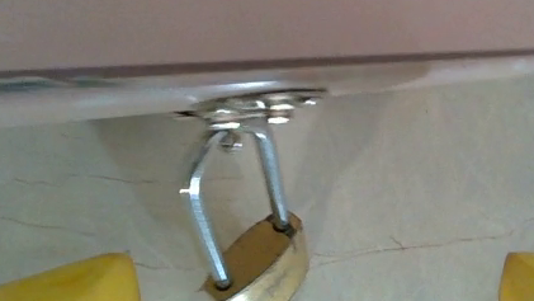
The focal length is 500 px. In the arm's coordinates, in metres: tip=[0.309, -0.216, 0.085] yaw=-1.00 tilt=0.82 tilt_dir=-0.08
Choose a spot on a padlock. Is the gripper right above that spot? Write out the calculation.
Padlock: at (260, 268)
Spot straight below the gripper: (232, 255)
Offset right in the picture ≈ 0.007 m
Offset up in the picture ≈ -0.003 m
Picture right, in the arm's axes = (cos(yaw), sin(yaw)) = (cos(-1.00), sin(-1.00)) = (0.540, -0.841)
Picture up, in the arm's axes = (-sin(yaw), cos(yaw)) = (0.841, 0.540)
Move = offset right * picture right + offset up * picture up = 0.007 * (0.540, -0.841) + (-0.003) * (0.841, 0.540) = (0.001, -0.008) m
New position = tip + move = (0.309, -0.216) + (0.001, -0.008) = (0.310, -0.224) m
Length of the move = sqrt(0.001^2 + (-0.008)^2) = 0.008 m
Lined up (within 0.02 m)? 0.008 < 0.02, so yes
